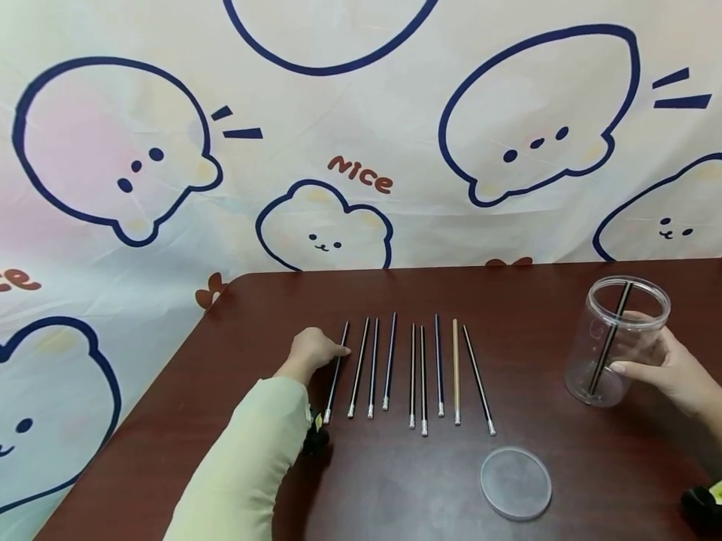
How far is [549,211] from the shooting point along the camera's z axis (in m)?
0.558

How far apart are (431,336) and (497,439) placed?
7.36 inches

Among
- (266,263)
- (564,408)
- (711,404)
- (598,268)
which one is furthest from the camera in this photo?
(266,263)

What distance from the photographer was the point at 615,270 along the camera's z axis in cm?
61.8

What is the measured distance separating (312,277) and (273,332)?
16.8cm

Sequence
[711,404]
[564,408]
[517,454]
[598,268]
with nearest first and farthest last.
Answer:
[711,404]
[517,454]
[564,408]
[598,268]

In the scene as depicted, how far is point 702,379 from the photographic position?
0.302m

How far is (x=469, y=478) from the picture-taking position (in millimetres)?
381

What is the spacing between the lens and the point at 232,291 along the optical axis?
0.759 m

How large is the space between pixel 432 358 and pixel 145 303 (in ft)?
1.429

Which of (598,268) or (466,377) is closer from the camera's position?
(466,377)

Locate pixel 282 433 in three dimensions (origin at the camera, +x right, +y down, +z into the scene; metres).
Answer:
(-0.074, 0.173, 0.359)

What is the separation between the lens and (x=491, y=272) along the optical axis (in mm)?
646

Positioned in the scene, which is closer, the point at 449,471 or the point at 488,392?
the point at 449,471

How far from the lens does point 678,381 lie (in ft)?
1.013

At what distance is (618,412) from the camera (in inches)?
15.84

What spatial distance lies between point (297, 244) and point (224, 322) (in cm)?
19.9

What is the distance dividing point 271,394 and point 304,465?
0.129 meters

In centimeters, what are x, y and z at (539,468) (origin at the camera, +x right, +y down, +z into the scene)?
(19.0, 23.8, 36.1)

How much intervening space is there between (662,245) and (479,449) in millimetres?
497

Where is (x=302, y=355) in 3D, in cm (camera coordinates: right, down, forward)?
(-7.0, 11.6, 45.7)

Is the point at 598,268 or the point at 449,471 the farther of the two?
the point at 598,268

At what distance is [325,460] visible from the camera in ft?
1.442
